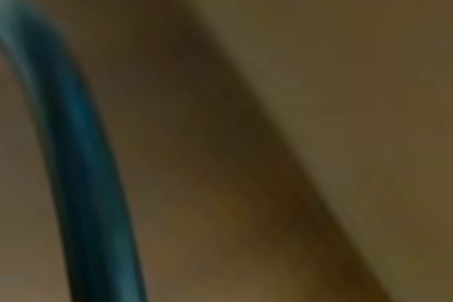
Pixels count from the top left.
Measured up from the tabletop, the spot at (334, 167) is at 28 mm.
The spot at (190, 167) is 0 mm above the tabletop.
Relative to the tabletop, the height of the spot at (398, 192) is 77 mm.
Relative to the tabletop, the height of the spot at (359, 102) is 102 mm.
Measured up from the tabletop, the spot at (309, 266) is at 0 mm.
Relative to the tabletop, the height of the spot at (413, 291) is 23 mm.
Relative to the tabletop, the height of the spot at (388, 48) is 165 mm.
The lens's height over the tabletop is 512 mm.
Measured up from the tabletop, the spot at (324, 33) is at 118 mm.
